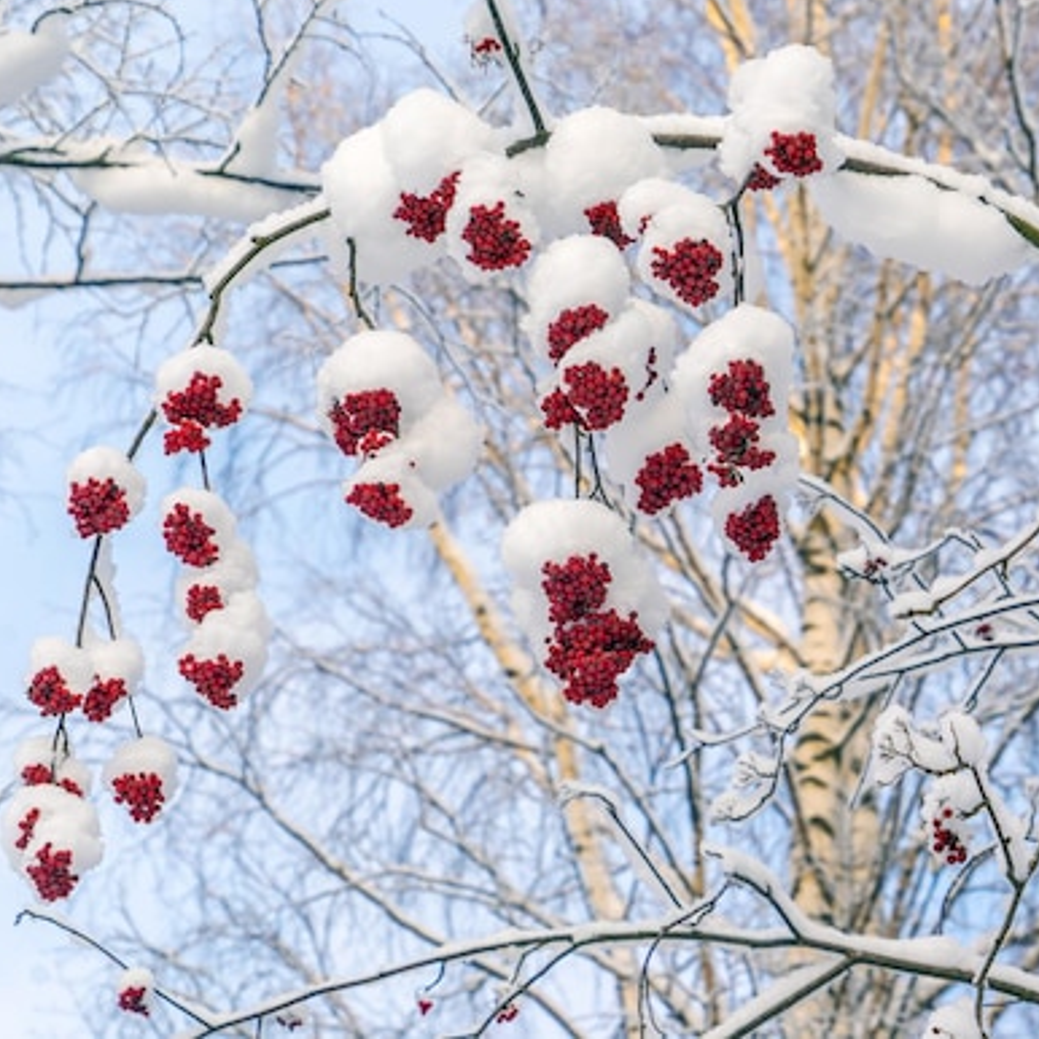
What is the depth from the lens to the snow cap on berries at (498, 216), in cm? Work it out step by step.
Edge pixels: (488, 153), (488, 279)
Physical span across the view ≈ 14.0 cm
Span in the image = 279 − 153 = 126 px
Focal length ≈ 1910 px
Depth = focal length × physical span ÷ span in the image = 1910 × 14.0 ÷ 126 = 212.2 cm
